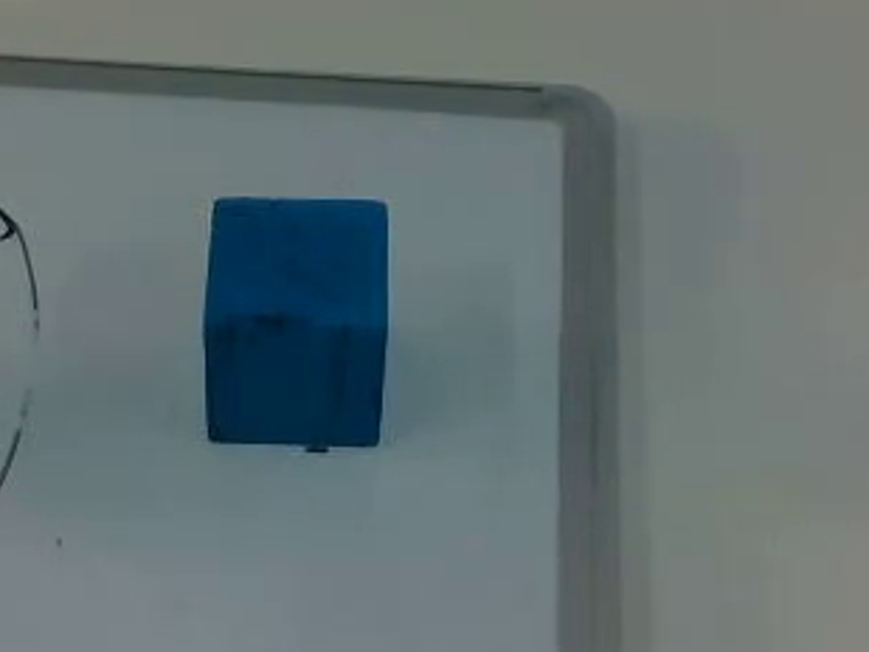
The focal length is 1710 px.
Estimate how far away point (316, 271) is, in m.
0.464
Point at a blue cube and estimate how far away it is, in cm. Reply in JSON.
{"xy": [299, 265], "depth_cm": 46.6}
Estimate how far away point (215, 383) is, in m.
0.471
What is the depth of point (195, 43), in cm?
62.3
